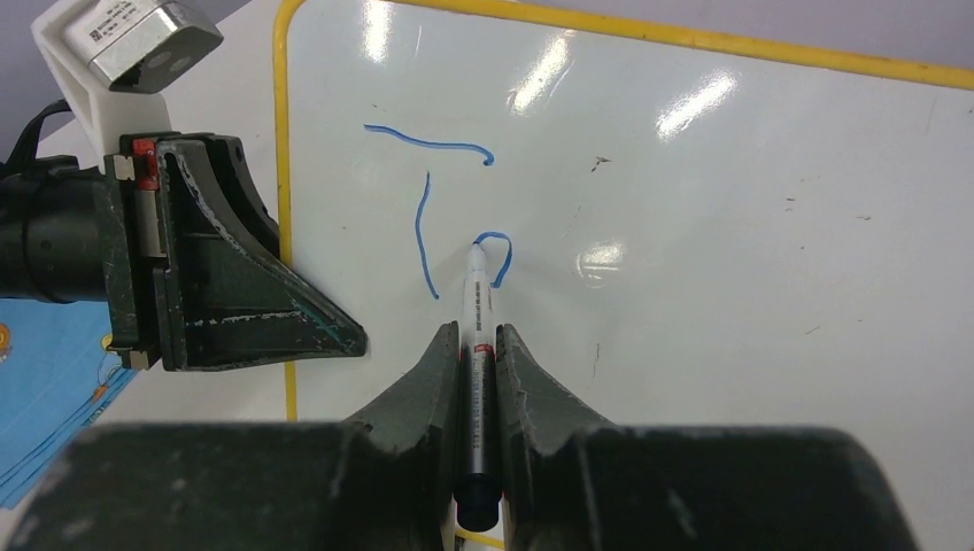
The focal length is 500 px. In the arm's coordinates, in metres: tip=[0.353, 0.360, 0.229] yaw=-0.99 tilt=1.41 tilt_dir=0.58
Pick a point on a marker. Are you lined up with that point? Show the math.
Marker: at (478, 475)
Spot straight below the gripper: (479, 333)
Gap right in the image ~ 0.001 m
Gap up in the image ~ -0.045 m
Image right, in the arm's axes = (cos(yaw), sin(yaw)) = (cos(-0.99), sin(-0.99)) = (0.549, -0.836)
Image up, in the arm's axes = (-sin(yaw), cos(yaw)) = (0.836, 0.549)
Move = gap right * image right + gap up * image up = 0.001 * (0.549, -0.836) + (-0.045) * (0.836, 0.549) = (-0.037, -0.026) m
Goal = tip + move = (0.353, 0.360) + (-0.037, -0.026) = (0.316, 0.334) m
Distance to move = sqrt((-0.037)**2 + (-0.026)**2) = 0.045 m
Lined up (within 0.02 m)? 0.045 >= 0.02, so no
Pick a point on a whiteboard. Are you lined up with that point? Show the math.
Whiteboard: at (735, 289)
Spot straight below the gripper: (479, 333)
Gap right in the image ~ 0.090 m
Gap up in the image ~ 0.024 m
Image right, in the arm's axes = (cos(yaw), sin(yaw)) = (cos(-0.99), sin(-0.99)) = (0.549, -0.836)
Image up, in the arm's axes = (-sin(yaw), cos(yaw)) = (0.836, 0.549)
Move = gap right * image right + gap up * image up = 0.090 * (0.549, -0.836) + 0.024 * (0.836, 0.549) = (0.069, -0.062) m
Goal = tip + move = (0.353, 0.360) + (0.069, -0.062) = (0.422, 0.298) m
Distance to move = sqrt(0.069**2 + (-0.062)**2) = 0.093 m
Lined up (within 0.02 m)? 0.093 >= 0.02, so no
